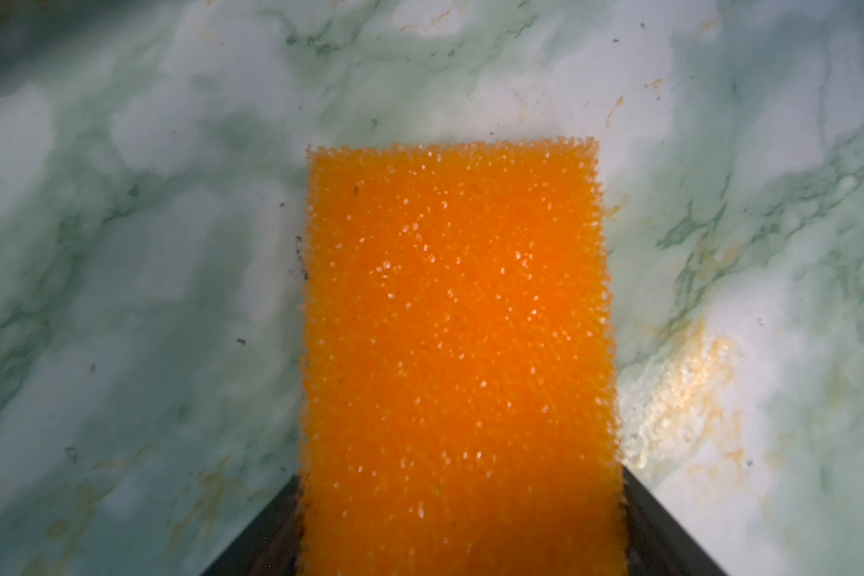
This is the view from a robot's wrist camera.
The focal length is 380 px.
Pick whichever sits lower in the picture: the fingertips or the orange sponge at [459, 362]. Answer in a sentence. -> In the picture, the fingertips appear lower than the orange sponge at [459, 362].
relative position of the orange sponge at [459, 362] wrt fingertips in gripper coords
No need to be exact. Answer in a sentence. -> Move 0 mm right, 34 mm up and 3 mm forward.
